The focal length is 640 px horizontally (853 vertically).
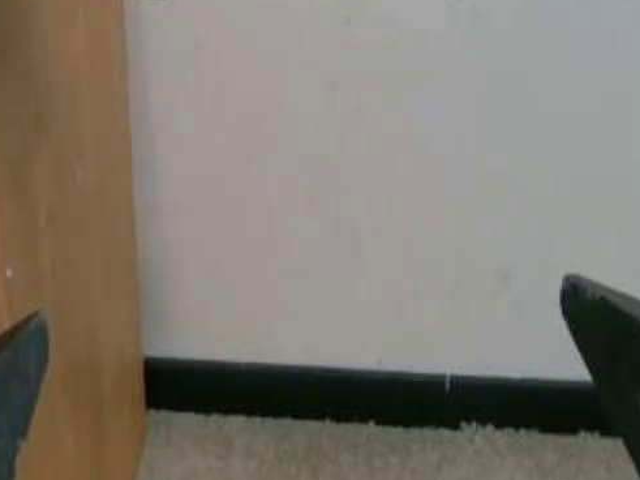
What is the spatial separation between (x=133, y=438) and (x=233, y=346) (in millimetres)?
140

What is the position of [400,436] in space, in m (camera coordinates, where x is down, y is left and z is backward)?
(0.173, -0.094, -0.758)

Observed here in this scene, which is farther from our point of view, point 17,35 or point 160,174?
point 160,174

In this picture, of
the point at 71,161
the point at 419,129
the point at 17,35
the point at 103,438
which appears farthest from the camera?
the point at 419,129

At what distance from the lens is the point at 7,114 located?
1.093 feet

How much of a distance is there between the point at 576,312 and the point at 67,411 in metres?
0.399

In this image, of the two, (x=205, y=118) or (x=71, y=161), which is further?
(x=205, y=118)

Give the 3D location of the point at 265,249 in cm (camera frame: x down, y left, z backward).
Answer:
(0.8, 6.0, -69.0)

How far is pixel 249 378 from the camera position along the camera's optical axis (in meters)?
0.743

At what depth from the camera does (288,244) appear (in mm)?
690

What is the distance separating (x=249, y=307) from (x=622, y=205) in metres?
0.401

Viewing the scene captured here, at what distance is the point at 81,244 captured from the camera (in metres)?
0.466

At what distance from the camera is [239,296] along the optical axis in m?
0.708

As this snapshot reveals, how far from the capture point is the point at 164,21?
0.608 meters

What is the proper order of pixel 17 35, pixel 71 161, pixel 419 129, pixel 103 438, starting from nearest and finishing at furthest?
1. pixel 17 35
2. pixel 71 161
3. pixel 103 438
4. pixel 419 129

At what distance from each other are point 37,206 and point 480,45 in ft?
1.416

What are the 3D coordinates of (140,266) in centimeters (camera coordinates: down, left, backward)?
(2.2, 19.9, -69.0)

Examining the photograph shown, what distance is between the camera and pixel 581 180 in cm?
67.9

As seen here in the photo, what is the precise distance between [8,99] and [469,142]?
0.458 m

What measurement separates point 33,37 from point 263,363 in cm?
43.3

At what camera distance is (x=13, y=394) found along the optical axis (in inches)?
4.14

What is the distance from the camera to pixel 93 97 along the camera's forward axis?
1.598 feet

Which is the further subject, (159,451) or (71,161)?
(159,451)
